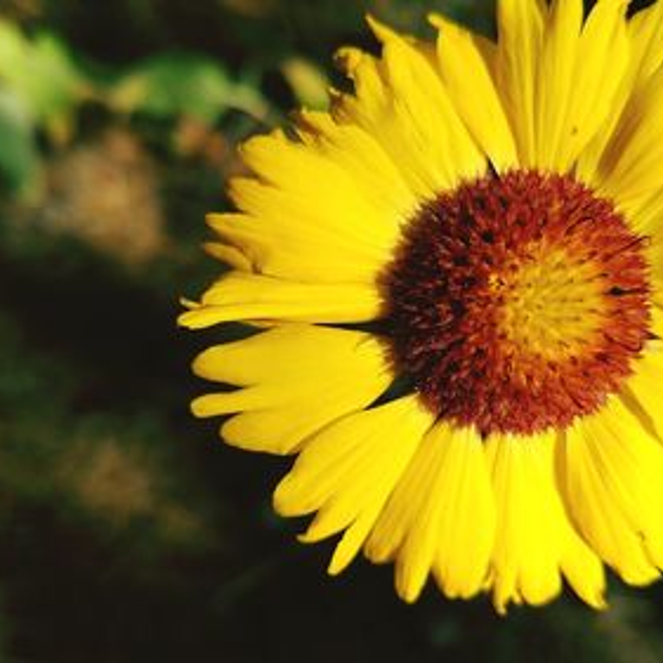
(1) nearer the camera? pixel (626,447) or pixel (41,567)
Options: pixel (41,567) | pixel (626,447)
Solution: pixel (626,447)
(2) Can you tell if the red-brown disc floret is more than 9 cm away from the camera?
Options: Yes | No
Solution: Yes
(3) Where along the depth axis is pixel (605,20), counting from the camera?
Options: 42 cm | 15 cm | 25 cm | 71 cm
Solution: 15 cm
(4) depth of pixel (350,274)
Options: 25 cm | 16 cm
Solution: 16 cm
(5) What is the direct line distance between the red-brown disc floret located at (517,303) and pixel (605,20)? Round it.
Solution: 3 cm
